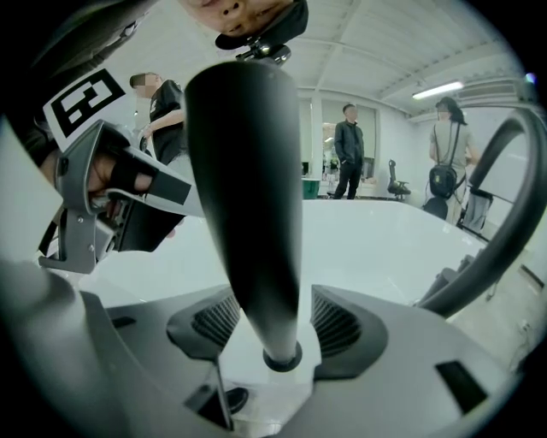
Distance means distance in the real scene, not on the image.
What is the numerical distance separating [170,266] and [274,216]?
100.0 centimetres

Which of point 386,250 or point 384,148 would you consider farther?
point 384,148

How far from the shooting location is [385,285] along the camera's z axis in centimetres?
59.6

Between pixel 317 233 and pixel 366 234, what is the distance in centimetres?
31.3

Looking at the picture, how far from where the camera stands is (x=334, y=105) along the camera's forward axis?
89.54 inches

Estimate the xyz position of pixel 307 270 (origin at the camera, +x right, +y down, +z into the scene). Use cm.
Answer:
(19.0, 30.7, 73.0)

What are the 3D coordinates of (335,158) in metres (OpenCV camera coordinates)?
(1.449, -1.475, 2.782)

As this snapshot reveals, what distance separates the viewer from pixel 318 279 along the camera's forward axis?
0.717 m

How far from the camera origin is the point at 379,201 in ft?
2.199

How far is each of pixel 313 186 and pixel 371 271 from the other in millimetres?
1928

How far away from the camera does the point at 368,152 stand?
2698mm

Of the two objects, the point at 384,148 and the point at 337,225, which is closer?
the point at 337,225

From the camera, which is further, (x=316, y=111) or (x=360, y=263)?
(x=316, y=111)

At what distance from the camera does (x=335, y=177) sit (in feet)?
9.554

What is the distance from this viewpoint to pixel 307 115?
8.091ft

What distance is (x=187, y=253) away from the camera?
0.721 meters

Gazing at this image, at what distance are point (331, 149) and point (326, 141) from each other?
22.0 cm

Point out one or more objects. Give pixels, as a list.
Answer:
- holder ring (279, 355)
- handle (248, 189)
